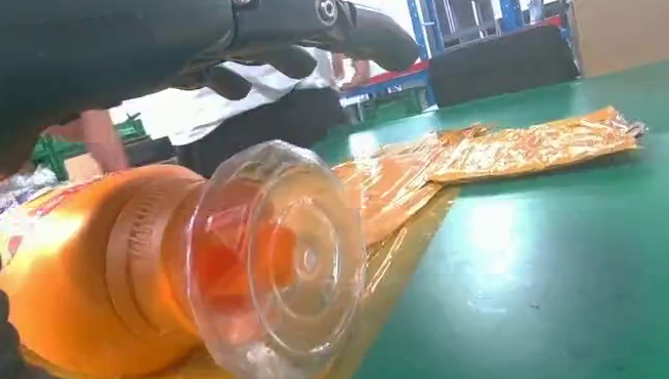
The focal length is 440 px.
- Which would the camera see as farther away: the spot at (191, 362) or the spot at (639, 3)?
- The spot at (639, 3).
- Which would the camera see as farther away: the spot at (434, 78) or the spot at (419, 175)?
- The spot at (434, 78).
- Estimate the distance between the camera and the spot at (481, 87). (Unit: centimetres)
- 76.7 cm.
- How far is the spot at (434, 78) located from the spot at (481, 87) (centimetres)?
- 8.2 cm.
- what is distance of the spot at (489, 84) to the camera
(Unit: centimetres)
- 75.9 cm.
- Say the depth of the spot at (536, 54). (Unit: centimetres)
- 72.1 cm.
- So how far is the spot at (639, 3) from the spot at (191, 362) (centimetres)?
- 74.9 cm.
